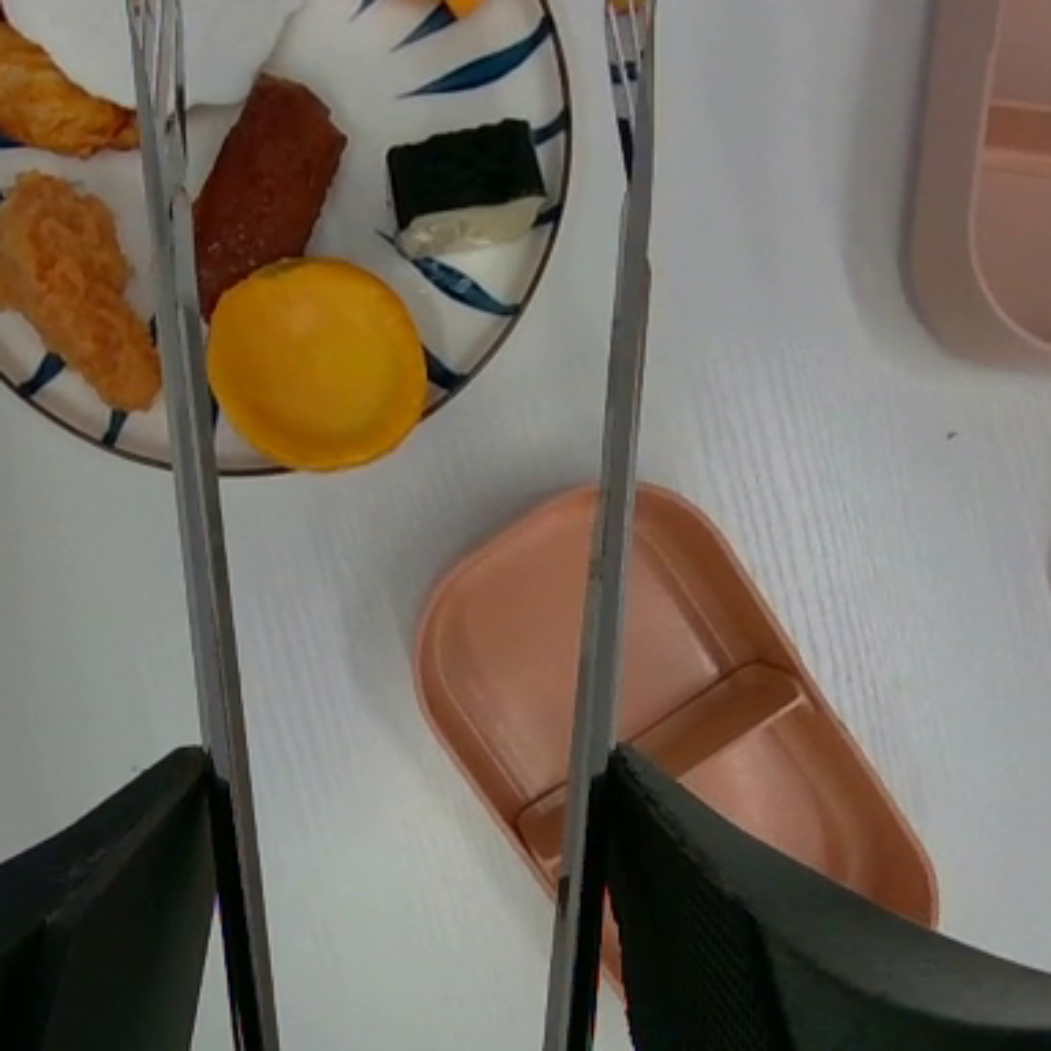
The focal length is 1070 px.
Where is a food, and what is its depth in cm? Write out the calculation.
Pixel: (58, 272)
Edges: (44, 339), (120, 249)
Apparent size = √((120 − 44)² + (339 − 249)²) = 118 px
True size ≈ 3.4 cm
Distance from the camera = focal length × true size ÷ apparent size = 1070 × 3.4 ÷ 118 = 30.8 cm
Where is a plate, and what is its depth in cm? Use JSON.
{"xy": [403, 69], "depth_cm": 32.6}
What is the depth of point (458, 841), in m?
0.362
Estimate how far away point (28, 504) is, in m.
0.344
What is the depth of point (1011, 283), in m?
0.342
